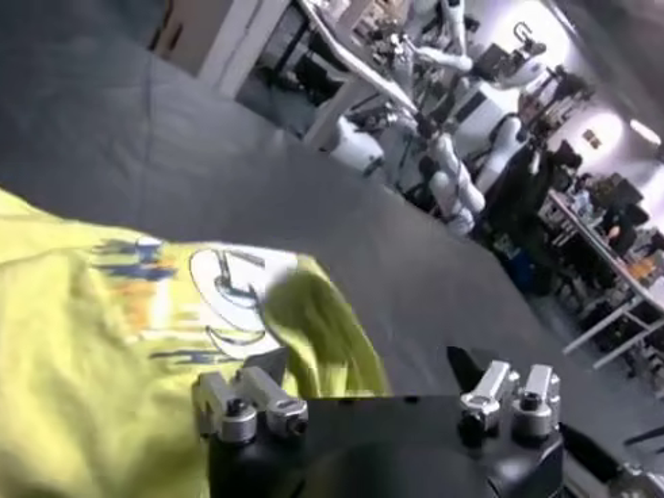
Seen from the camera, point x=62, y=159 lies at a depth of 481 mm.
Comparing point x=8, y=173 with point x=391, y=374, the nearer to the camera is point x=8, y=173.
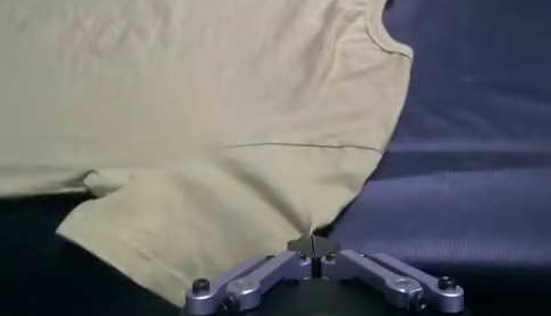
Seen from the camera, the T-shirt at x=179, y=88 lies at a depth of 353 mm.
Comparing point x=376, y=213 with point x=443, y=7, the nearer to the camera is point x=376, y=213.
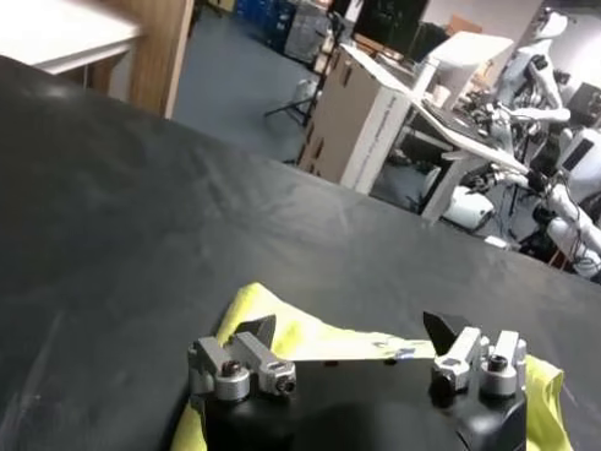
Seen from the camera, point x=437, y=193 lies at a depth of 1653 mm.
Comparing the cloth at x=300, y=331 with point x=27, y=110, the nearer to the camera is the cloth at x=300, y=331.
